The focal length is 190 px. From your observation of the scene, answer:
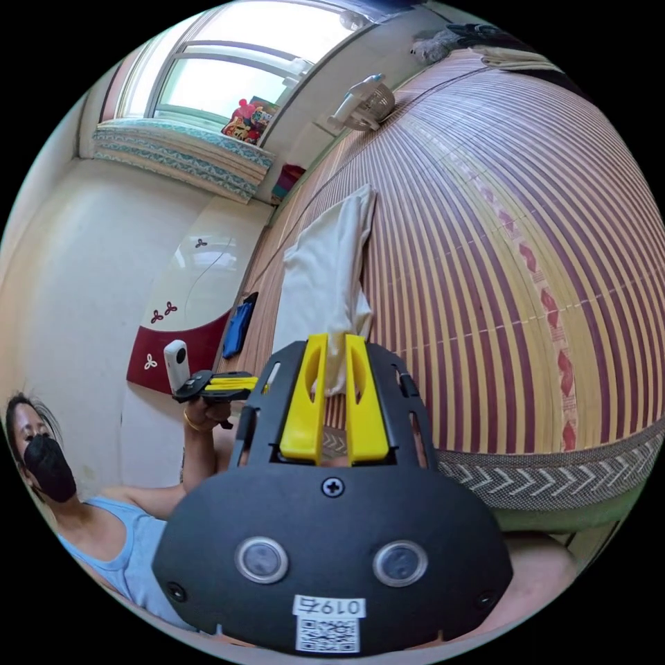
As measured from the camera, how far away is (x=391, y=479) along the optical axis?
0.147 feet

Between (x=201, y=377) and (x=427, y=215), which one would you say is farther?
(x=201, y=377)

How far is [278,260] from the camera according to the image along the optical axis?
2.314 feet

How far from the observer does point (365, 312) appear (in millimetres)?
209

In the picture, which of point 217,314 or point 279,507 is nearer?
point 279,507

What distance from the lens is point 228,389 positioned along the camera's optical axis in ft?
0.906

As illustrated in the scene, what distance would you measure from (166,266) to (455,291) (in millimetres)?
1648

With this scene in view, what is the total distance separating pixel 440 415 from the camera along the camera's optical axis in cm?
12.0

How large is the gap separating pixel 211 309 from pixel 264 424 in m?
1.330

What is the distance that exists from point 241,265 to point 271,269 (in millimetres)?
754

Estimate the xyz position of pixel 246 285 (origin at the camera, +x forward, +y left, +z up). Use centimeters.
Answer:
(127.9, 61.4, 37.7)

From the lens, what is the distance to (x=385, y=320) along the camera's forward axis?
193 mm

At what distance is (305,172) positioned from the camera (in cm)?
121.3

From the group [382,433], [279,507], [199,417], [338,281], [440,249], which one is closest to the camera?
[279,507]

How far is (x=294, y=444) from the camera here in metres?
0.061

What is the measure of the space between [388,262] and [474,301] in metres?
0.117

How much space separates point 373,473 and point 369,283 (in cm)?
21.6

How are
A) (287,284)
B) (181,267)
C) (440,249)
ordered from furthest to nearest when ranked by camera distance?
(181,267)
(287,284)
(440,249)

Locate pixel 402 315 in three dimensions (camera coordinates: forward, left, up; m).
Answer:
(0.177, -0.066, 0.022)

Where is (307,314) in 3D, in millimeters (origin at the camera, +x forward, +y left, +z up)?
(296, 37, 38)

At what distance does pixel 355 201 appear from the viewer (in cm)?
25.3

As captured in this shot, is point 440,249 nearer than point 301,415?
No

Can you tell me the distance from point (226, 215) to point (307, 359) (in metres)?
1.885
